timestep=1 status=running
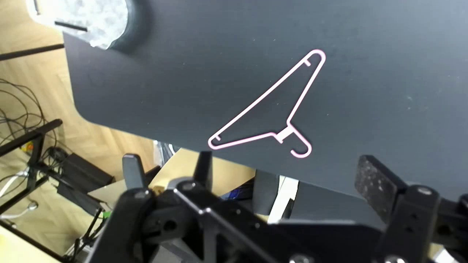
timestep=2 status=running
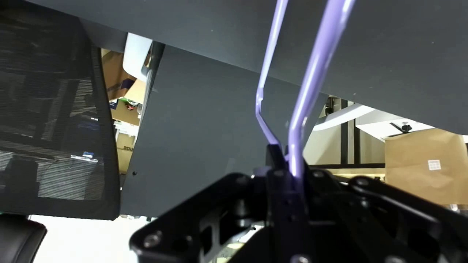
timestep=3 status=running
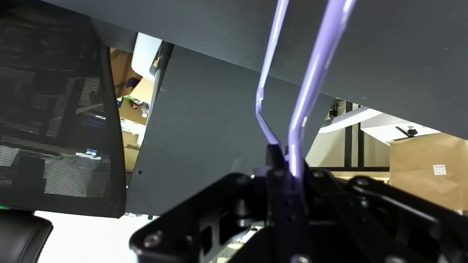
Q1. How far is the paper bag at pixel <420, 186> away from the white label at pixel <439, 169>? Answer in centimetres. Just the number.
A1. 9.1

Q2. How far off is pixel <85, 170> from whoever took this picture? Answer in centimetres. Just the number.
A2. 61.1

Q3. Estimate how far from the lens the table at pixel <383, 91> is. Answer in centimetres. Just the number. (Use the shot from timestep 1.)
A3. 60.4

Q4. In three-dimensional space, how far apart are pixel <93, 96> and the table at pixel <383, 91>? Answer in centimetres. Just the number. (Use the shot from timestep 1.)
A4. 81.7

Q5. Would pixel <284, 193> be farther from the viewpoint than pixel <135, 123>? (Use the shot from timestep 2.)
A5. Nope.

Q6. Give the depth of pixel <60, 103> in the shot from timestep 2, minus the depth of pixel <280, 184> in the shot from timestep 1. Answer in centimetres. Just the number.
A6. -33.6

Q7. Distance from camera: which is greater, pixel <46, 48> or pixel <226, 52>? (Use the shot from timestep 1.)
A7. pixel <46, 48>

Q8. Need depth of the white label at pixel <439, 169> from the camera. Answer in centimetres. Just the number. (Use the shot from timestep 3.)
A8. 96.9

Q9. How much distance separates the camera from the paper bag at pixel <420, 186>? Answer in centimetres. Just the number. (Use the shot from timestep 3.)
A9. 101.2

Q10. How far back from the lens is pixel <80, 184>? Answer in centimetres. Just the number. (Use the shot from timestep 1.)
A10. 244.5

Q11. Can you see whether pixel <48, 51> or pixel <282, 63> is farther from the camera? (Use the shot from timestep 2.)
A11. pixel <48, 51>

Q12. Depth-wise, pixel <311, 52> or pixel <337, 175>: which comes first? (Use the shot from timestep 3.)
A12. pixel <311, 52>

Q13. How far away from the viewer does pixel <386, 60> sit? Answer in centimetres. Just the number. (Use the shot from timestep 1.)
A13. 57.5

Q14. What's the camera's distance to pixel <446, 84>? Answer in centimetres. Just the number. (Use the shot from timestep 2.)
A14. 32.2

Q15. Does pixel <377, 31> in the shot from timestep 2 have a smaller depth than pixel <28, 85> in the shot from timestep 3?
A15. Yep.

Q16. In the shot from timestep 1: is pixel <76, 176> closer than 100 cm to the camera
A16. Nope.

